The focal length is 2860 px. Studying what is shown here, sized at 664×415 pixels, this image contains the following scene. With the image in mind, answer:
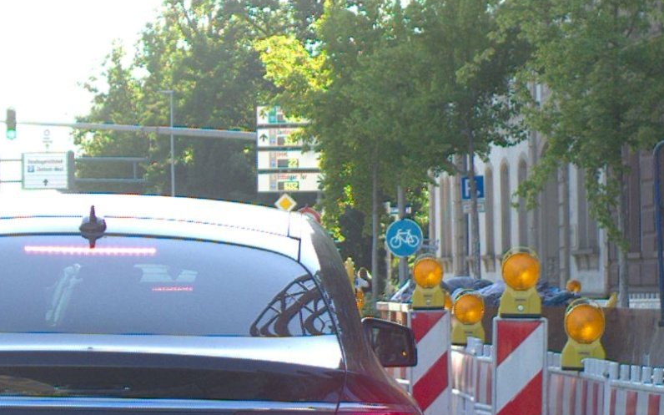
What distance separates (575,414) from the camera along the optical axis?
15635mm

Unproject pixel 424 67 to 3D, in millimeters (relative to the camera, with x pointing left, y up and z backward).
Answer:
(-1413, 2135, -44071)

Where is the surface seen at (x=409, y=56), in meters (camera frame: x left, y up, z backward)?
(-1.16, 2.28, -43.64)

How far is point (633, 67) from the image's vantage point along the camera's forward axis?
30830 mm

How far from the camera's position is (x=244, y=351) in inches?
287

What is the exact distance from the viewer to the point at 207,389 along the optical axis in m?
7.05

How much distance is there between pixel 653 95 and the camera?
30788mm

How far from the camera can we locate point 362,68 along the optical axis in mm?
54282

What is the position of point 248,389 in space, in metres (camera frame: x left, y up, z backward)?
(0.21, -0.44, -7.04)

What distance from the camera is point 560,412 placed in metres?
15.4

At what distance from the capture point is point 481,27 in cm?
4174

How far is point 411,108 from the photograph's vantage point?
43.3 meters
